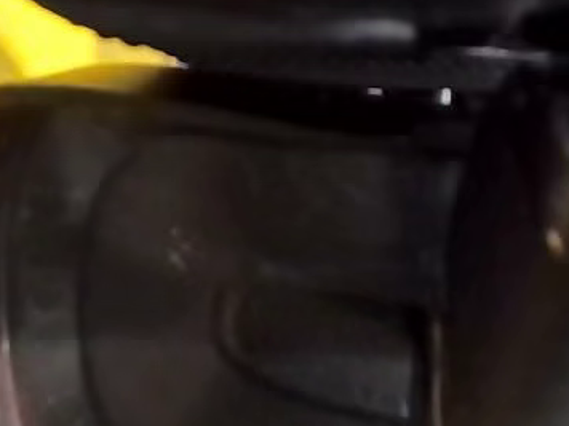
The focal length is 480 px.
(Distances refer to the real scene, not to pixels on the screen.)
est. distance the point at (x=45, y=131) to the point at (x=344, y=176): 5.4 cm.
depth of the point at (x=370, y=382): 9.2 cm.
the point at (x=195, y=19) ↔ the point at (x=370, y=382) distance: 7.0 cm.
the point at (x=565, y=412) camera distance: 5.6 cm.
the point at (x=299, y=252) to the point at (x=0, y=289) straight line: 5.5 cm.
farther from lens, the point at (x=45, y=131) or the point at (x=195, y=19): The point at (x=45, y=131).
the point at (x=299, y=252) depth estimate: 8.8 cm.
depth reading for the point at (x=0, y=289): 10.0 cm.
